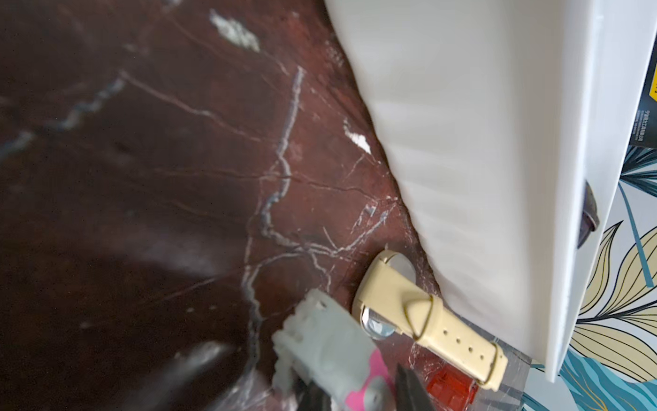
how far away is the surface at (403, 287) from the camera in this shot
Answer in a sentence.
The surface at (403, 287) sits about 118 millimetres away.
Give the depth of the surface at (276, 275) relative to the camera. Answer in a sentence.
I'd say 97 millimetres.
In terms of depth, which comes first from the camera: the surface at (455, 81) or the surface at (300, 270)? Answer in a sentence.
I'd say the surface at (455, 81).
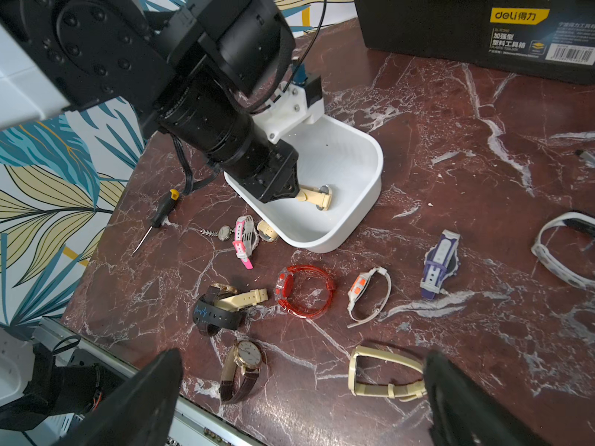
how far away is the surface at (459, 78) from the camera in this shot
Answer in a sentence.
The surface at (459, 78) sits about 364 millimetres away.
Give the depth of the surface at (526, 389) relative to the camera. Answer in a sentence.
I'd say 224 millimetres.
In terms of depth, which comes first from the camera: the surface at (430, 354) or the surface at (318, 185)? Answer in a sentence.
I'd say the surface at (430, 354).
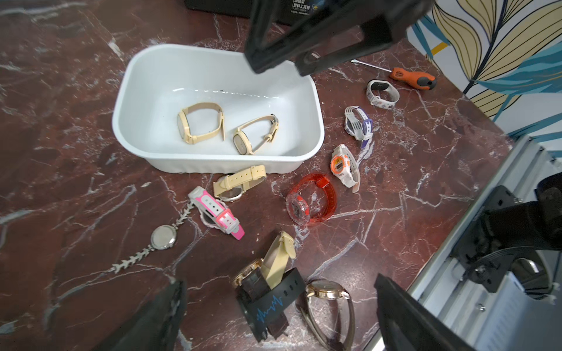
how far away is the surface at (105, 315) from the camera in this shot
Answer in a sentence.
The surface at (105, 315) sits about 198 millimetres away.
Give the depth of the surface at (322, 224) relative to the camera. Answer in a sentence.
I'd say 284 millimetres.
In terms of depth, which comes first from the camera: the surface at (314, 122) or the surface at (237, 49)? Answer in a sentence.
I'd say the surface at (314, 122).
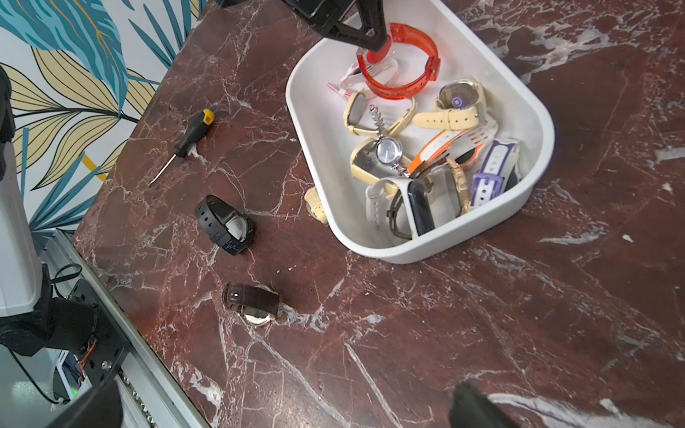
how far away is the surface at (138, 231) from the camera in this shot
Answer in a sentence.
The surface at (138, 231) sits about 503 millimetres away.
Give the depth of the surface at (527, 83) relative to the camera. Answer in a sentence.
I'd say 336 millimetres.
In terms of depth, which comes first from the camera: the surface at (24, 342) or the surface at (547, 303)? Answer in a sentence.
I'd say the surface at (547, 303).
